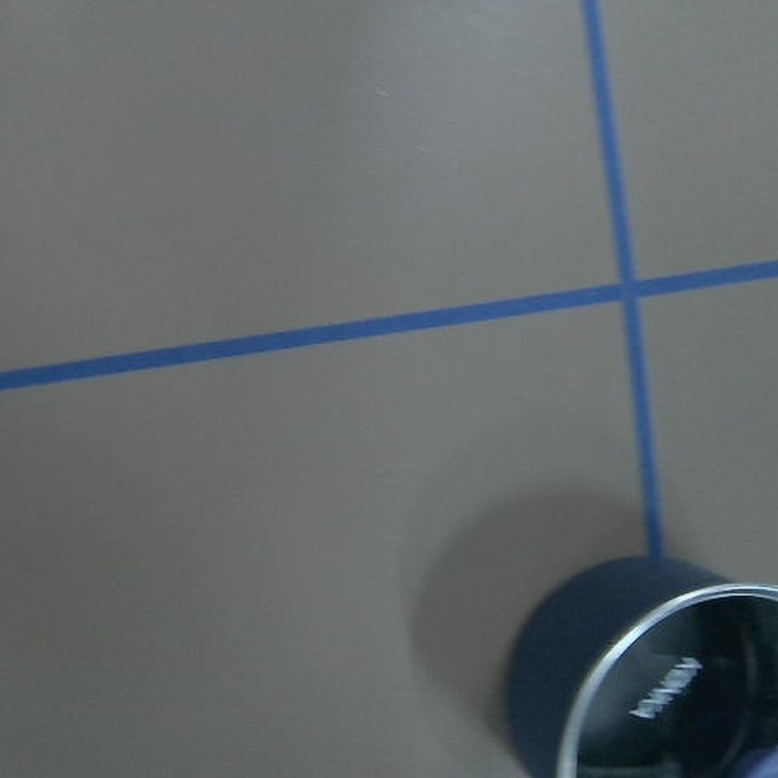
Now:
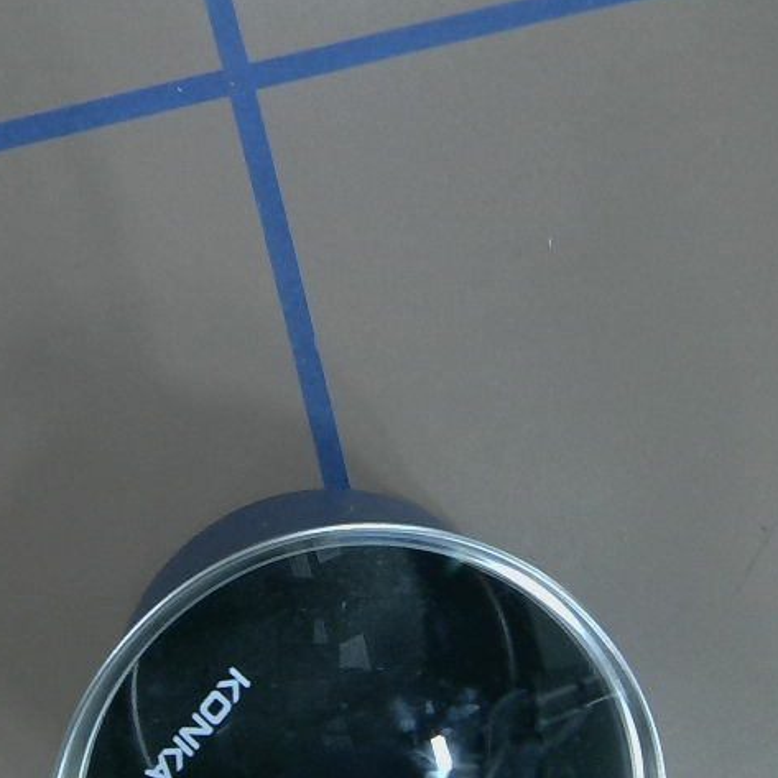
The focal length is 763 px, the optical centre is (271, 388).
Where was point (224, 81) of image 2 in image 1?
[619, 291]
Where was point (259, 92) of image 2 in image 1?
[640, 299]
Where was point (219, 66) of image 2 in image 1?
[617, 281]
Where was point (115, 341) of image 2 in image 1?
[532, 446]
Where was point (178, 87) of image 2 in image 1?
[591, 292]
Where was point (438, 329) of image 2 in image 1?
[728, 459]
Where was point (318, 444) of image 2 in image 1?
[647, 525]
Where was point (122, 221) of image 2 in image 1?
[546, 371]
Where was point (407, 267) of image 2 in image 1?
[714, 418]
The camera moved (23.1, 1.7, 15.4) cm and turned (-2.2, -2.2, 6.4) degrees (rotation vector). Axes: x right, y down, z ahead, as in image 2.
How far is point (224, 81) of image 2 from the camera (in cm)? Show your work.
Match in image 1: (619, 291)
Lens distortion: small
Without the rotation = (619, 291) rotated by (2.2, 2.2, -6.4) degrees = (642, 218)
Disparity in x = 642 - 224 = 418 px
Pixels from centre = 642 - 271 = 371 px
Depth = (focal length * move right - pixels from centre * move ahead) / disparity = (763 * 23.1 - 371 * 15.4) / 418 = (17625.3 - 5713.4) / 418 = 11911.9 / 418 = 28.5 cm
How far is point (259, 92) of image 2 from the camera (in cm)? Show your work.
Match in image 1: (640, 299)
Lens distortion: small
Without the rotation = (640, 299) rotated by (2.2, 2.2, -6.4) degrees = (665, 224)
Disparity in x = 665 - 259 = 406 px
Pixels from centre = 665 - 271 = 394 px
Depth = (focal length * move right - pixels from centre * move ahead) / disparity = (763 * 23.1 - 394 * 15.4) / 406 = (17625.3 - 6067.6) / 406 = 11557.7 / 406 = 28.5 cm
